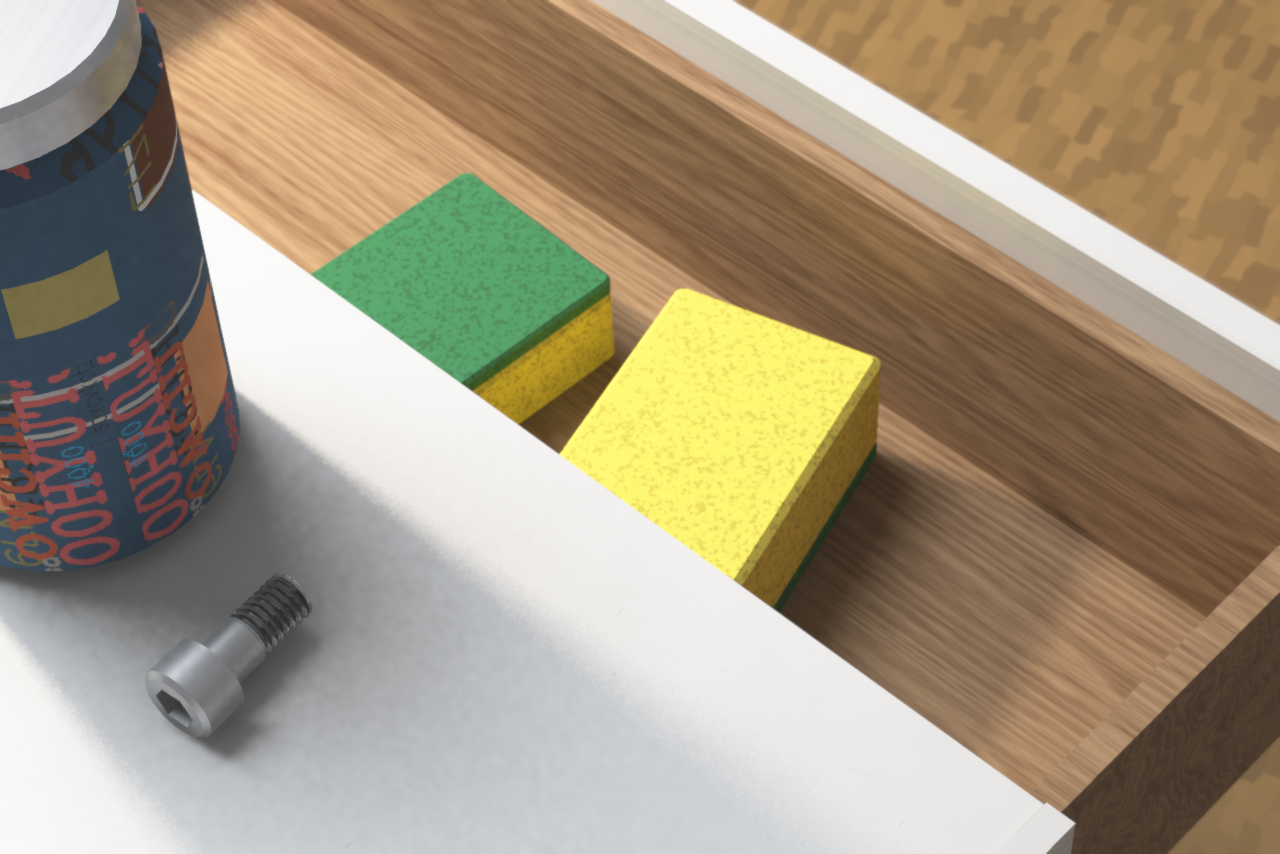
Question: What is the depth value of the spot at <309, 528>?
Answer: 63.8 centimeters.

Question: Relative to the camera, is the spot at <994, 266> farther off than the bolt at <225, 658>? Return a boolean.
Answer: True

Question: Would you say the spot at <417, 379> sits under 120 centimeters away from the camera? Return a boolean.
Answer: True

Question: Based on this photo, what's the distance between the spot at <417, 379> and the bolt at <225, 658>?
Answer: 9.7 centimeters.

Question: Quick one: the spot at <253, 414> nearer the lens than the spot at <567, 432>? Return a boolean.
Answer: True

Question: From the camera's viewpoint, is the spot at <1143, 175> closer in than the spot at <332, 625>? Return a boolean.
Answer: False

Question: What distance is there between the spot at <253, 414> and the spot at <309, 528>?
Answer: 3.8 centimeters.

